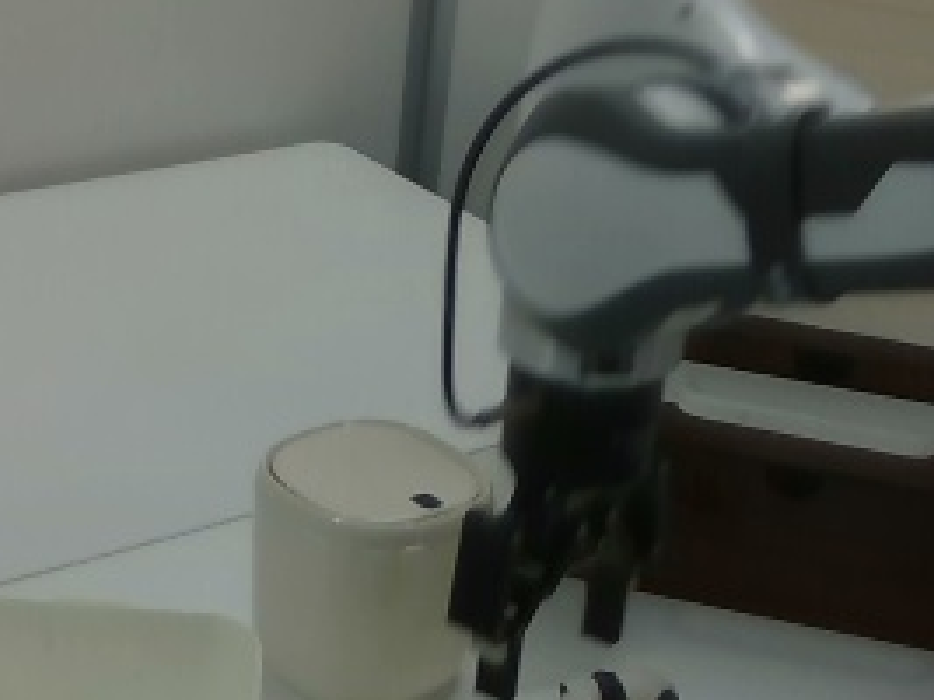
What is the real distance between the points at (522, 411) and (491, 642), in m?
0.12
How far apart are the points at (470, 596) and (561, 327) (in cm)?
20.4
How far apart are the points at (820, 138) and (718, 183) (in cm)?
4.3
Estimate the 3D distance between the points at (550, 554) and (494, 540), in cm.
4.2
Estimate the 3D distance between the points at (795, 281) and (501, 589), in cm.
27.5
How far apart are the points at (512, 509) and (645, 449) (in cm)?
6.8
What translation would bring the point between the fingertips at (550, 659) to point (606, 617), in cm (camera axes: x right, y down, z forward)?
3.1, -2.2, 2.3
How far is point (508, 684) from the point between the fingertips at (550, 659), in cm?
5.0
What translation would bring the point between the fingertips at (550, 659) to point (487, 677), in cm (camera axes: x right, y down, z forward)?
-3.4, 0.9, -4.1
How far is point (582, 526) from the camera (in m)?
1.02
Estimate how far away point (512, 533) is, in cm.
98.9
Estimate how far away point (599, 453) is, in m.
0.99
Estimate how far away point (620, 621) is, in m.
1.10
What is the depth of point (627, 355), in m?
0.96
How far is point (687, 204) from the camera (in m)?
0.78
